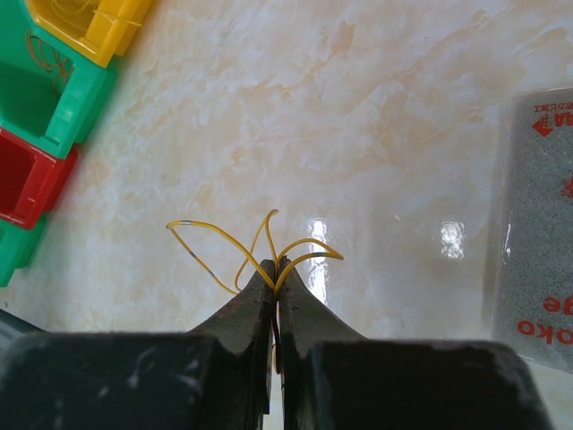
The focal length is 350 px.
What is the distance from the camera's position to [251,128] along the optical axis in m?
0.27

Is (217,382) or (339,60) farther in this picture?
(339,60)

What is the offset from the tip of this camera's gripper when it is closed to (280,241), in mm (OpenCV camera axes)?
(0, -4, 99)

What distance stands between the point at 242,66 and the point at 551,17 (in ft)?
0.65

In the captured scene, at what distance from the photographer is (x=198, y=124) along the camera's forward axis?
0.30 m

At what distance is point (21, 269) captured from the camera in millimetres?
533

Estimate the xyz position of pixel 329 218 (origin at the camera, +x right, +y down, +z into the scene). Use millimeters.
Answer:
(27, 0, 227)

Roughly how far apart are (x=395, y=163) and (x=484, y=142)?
0.05 metres

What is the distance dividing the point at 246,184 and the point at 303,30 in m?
0.12

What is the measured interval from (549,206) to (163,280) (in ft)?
0.97

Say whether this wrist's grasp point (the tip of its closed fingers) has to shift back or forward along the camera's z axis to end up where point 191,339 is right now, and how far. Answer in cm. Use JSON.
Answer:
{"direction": "back", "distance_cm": 11.5}

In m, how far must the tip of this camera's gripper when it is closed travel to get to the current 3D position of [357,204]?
0.09

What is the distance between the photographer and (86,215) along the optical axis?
0.42 m

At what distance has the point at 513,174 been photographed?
14.7 cm

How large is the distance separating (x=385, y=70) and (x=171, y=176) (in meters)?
0.21

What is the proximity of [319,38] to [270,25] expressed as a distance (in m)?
0.05

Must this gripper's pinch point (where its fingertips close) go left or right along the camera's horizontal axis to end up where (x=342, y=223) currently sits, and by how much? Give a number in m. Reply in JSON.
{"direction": "right", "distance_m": 0.039}

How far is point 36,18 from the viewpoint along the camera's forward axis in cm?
32.4

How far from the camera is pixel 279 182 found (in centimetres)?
25.1

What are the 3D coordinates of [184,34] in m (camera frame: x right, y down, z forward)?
(-0.094, -0.170, 0.323)

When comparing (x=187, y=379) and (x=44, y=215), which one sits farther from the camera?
(x=44, y=215)

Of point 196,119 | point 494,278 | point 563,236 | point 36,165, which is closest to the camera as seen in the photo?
point 563,236

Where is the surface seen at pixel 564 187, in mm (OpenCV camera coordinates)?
(109, -12, 135)

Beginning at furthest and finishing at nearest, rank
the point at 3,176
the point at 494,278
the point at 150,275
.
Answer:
the point at 3,176 → the point at 150,275 → the point at 494,278

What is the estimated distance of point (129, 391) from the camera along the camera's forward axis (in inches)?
1.20

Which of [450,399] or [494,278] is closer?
[450,399]

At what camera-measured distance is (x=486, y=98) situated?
0.579 ft
